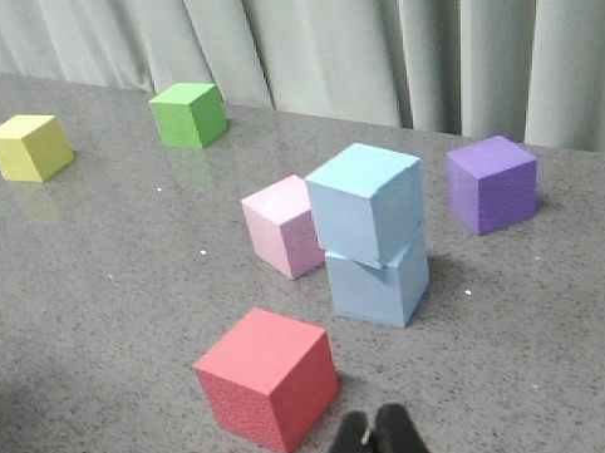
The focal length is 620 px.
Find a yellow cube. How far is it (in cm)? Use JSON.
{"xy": [30, 149], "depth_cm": 74.1}
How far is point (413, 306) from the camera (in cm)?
48.9
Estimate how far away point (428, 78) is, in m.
0.725
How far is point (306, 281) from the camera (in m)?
0.542
